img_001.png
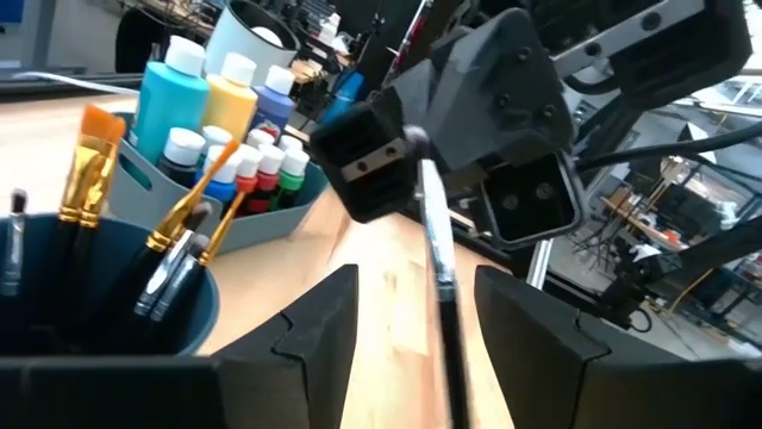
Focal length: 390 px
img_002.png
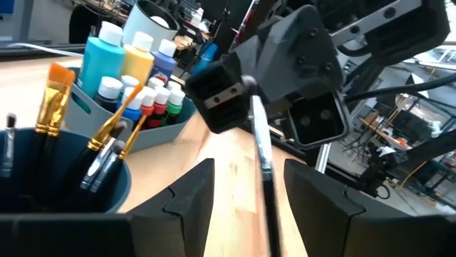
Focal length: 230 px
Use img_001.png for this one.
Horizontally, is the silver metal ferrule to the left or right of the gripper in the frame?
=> left
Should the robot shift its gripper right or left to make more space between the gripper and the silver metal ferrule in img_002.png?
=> right
